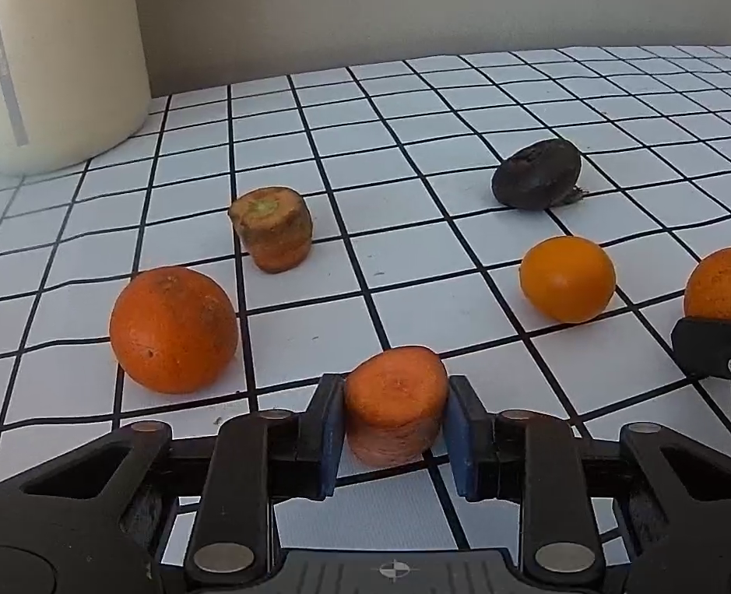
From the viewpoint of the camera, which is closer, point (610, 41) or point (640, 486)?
point (640, 486)

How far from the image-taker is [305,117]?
356mm

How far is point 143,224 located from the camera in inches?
10.55

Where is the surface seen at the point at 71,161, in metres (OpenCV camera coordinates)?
(-0.184, -0.080, 0.322)

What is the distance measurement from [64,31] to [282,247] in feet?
0.66

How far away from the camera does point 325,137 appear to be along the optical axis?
330mm

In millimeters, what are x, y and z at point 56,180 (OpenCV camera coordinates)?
(-189, -67, 314)

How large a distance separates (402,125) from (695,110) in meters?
0.21

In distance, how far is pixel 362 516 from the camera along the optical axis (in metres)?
0.15

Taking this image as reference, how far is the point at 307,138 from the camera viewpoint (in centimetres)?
33.1

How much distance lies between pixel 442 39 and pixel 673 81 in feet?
0.65

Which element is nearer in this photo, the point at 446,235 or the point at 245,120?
the point at 446,235

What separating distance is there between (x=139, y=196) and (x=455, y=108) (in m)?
0.20

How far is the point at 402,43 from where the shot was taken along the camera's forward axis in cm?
45.6

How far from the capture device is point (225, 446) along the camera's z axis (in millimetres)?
92

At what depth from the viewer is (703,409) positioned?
163 mm

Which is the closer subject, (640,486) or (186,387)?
(640,486)
